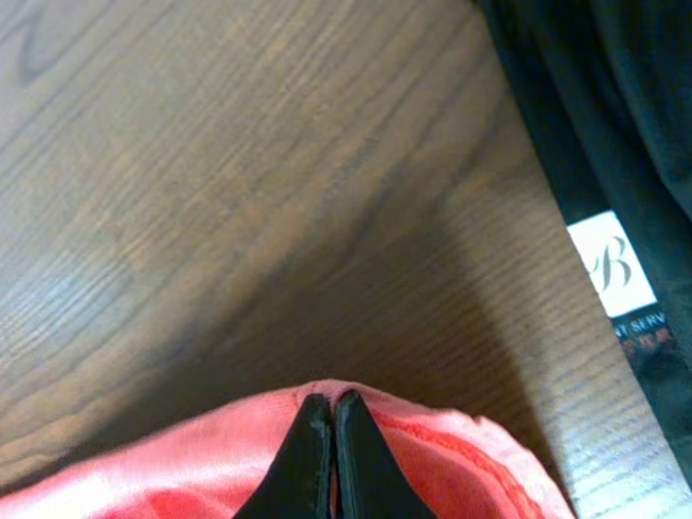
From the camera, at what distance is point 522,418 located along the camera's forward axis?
0.19 meters

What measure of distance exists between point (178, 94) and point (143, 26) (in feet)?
0.18

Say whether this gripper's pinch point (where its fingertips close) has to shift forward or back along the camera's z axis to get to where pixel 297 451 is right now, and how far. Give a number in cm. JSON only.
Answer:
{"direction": "back", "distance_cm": 2.4}

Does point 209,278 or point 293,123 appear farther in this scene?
point 209,278

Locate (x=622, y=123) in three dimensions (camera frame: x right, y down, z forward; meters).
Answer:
(0.098, -0.049, 0.168)

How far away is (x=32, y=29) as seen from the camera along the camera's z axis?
1.076 feet

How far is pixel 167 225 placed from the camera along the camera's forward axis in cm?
27.0

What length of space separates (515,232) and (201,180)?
16.8 cm

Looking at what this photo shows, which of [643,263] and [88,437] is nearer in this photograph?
[643,263]

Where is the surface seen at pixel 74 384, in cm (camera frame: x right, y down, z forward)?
(-17.9, 8.2, 30.0)

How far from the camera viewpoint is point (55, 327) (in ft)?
1.02

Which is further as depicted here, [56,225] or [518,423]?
[56,225]

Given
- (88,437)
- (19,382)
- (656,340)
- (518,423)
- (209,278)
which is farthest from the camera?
(19,382)

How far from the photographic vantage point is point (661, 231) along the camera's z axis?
16.4 centimetres

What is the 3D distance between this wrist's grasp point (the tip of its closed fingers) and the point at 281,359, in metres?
0.14

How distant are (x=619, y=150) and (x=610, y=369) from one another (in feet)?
0.26

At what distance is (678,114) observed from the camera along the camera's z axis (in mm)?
157

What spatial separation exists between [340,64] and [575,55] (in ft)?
0.34

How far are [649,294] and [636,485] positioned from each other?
0.228ft

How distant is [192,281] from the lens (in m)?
0.26

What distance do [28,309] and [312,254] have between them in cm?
23.4

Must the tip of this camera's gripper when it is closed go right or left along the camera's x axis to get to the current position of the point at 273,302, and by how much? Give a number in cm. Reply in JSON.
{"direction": "left", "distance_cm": 3.4}

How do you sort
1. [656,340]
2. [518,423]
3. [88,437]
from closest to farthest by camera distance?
[656,340] → [518,423] → [88,437]

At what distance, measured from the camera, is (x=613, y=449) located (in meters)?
0.17

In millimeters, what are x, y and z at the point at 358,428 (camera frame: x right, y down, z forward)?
(2, 28, 77)

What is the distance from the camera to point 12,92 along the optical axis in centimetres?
33.7

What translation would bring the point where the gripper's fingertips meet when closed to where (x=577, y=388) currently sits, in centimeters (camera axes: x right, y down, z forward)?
(9.2, 1.5, 8.6)
